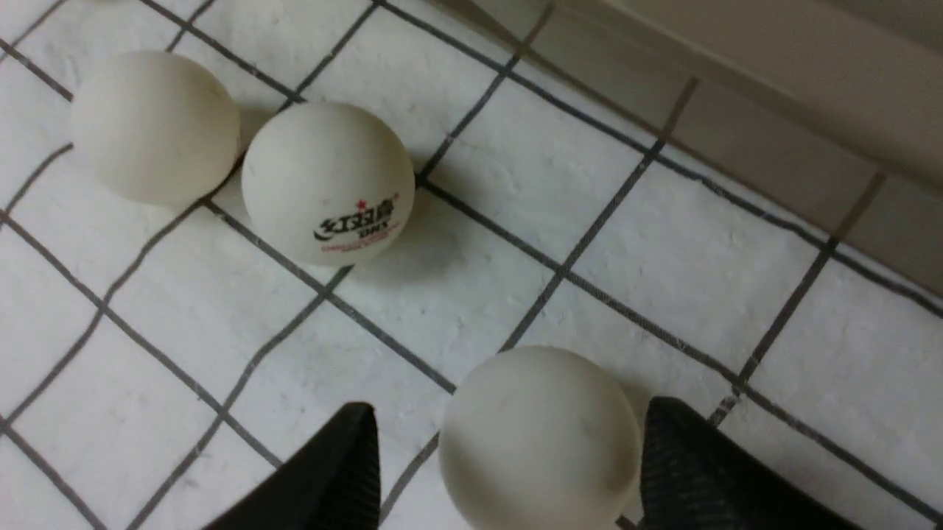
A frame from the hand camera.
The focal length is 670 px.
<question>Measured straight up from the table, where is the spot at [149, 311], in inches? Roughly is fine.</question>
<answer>0 inches</answer>
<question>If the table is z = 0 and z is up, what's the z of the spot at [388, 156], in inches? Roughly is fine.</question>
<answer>1 inch</answer>
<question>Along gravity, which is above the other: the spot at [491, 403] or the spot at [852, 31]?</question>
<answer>the spot at [852, 31]</answer>
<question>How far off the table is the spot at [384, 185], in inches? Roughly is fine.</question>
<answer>1 inch</answer>
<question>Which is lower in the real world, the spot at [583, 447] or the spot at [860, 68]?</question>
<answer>the spot at [583, 447]</answer>
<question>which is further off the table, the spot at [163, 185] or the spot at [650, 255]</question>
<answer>the spot at [163, 185]</answer>
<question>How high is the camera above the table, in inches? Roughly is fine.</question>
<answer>6 inches</answer>
